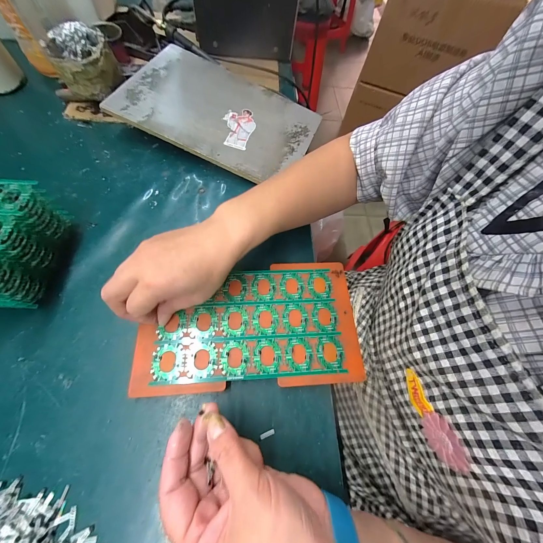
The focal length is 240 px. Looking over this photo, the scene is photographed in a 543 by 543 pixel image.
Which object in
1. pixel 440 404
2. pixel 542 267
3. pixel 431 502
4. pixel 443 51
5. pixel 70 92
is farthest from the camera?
pixel 443 51

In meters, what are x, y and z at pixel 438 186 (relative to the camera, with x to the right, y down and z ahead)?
(0.148, -0.075, 0.214)

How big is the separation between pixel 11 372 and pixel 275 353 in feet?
0.88

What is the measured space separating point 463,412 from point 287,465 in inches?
6.30

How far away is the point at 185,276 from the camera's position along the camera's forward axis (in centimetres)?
21.1

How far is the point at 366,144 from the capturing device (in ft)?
0.92

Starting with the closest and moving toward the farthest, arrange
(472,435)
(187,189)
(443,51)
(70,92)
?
(472,435) < (187,189) < (70,92) < (443,51)

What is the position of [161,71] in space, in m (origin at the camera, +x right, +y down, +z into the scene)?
(-0.184, -0.336, 0.407)

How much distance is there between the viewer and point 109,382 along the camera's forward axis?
0.821ft

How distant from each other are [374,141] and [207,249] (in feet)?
0.72

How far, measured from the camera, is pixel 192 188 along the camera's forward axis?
0.36 metres

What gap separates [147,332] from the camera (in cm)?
26.2

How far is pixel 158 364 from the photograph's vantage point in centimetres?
24.7

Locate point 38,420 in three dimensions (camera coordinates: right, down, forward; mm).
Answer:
(-224, 143, 233)

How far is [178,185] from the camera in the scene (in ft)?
1.20

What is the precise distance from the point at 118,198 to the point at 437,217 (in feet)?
1.29

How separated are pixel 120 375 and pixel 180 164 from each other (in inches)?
12.06

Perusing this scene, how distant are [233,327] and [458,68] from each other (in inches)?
12.56

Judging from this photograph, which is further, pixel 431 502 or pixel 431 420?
pixel 431 502

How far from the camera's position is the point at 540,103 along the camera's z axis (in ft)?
0.51

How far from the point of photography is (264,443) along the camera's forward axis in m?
0.24

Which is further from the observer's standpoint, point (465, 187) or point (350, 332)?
point (350, 332)
